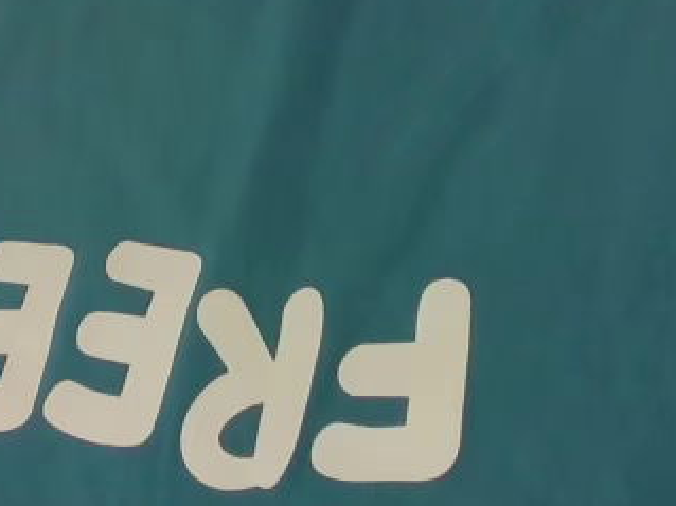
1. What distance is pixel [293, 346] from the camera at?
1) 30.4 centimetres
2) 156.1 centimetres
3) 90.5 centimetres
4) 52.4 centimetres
1
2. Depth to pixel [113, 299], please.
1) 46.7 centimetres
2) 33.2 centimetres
2
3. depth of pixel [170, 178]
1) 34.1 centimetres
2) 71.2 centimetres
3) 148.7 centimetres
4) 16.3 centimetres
1
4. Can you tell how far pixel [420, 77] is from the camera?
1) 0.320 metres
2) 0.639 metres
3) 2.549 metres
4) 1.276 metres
1
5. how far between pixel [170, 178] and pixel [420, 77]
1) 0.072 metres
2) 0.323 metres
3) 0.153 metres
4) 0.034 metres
1
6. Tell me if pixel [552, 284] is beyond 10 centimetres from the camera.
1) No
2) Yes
2
